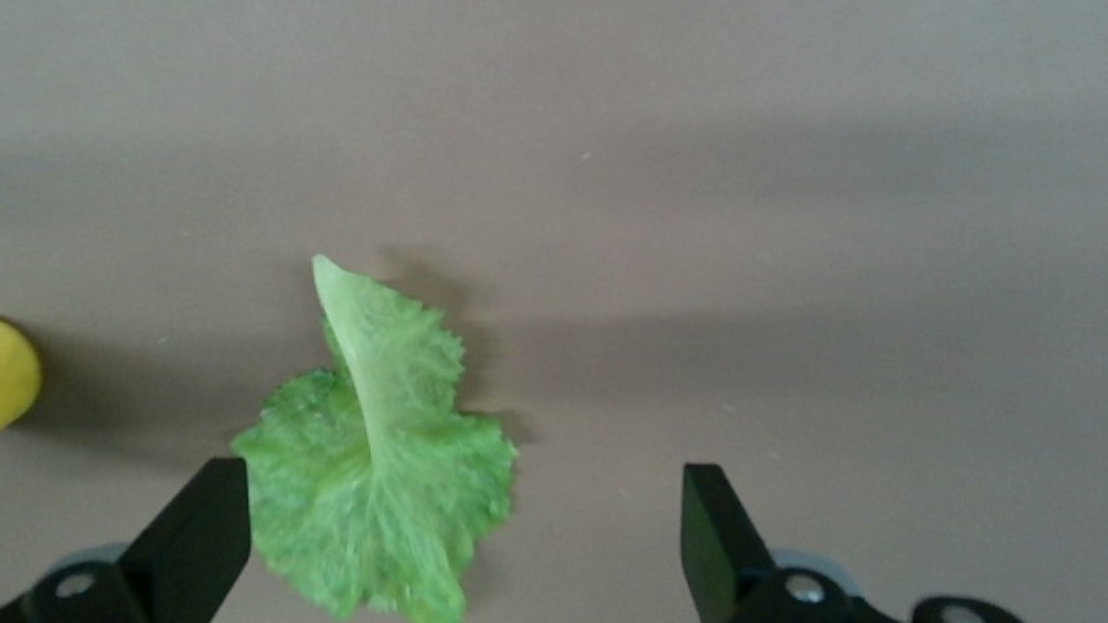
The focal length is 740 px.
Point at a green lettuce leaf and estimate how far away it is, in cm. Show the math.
Position in the image: (377, 486)
Endpoints: (264, 407), (506, 514)
Apparent span = √((506 − 264)² + (514 − 407)²) = 265 px
Real span ≈ 10.9 cm
Distance = focal length × real span / apparent span = 740 × 10.9 / 265 = 30.4 cm
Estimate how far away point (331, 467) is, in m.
0.296
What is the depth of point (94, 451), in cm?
30.7
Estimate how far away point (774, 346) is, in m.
0.294
